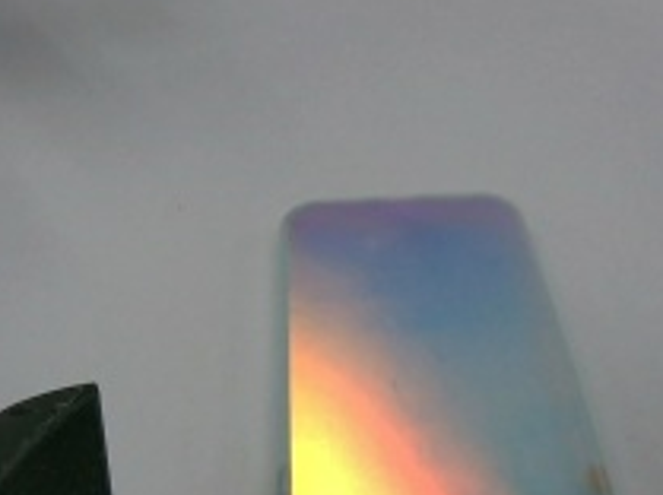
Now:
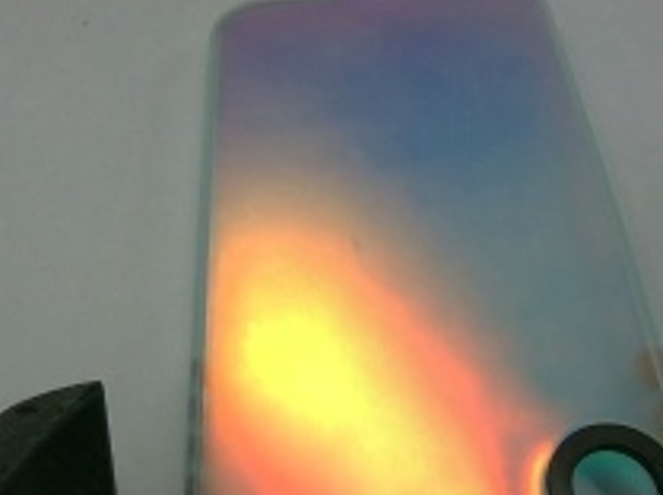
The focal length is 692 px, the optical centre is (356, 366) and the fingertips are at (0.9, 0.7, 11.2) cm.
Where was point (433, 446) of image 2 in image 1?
out of view
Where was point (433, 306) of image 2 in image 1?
[444, 430]
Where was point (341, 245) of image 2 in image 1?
[382, 384]
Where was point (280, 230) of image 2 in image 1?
[339, 371]
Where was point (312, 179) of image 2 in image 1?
[359, 335]
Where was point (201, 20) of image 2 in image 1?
[272, 212]
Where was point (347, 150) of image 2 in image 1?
[381, 315]
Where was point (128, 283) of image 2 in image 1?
[223, 408]
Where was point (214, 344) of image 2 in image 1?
[295, 454]
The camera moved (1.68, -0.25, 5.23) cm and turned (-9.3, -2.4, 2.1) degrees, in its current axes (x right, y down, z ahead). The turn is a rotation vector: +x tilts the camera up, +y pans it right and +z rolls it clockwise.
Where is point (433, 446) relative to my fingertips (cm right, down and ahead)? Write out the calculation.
Same point in image 1: out of view, so can't triangulate
Depth by eye ~ 11.2 cm
Right of the camera = (x - centre x) * depth / focal length = (433 - 356) * 11.2 / 692 = 1.2 cm
Down from the camera = (y - centre y) * depth / focal length = (446 - 366) * 11.2 / 692 = 1.3 cm
From the fingertips = (right, down, depth) - fingertips = (1.2, 1.3, 11.2) - (0.9, 0.7, 11.2) = (0.3, 0.6, 0.0) cm
Would the fingertips close on that exact spot? yes
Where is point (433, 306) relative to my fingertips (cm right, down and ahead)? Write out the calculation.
Same point in image 1: (444, 430)
Lens distortion: small
Corrected for the turn = (444, 430) rotated by (9.3, 2.4, -2.1) degrees = (474, 314)
Disparity in x = 474 - 433 = 41 px
Pixels from centre = 474 - 356 = 118 px
Depth = (focal length * move right - pixels from centre * move ahead) / disparity = (692 * 1.68 - 118 * 5.23) / 41 = (1162.56 - 617.14) / 41 = 545.42 / 41 = 13.3 cm
Right of the camera = (x - centre x) * depth / focal length = (433 - 356) * 13.3 / 692 = 1.5 cm
Down from the camera = (y - centre y) * depth / focal length = (306 - 366) * 13.3 / 692 = -1.2 cm
From the fingertips = (right, down, depth) - fingertips = (1.5, -1.2, 13.3) - (0.9, 0.7, 11.2) = (0.6, -1.9, 2.1) cm
Would the fingertips close on that exact spot? no
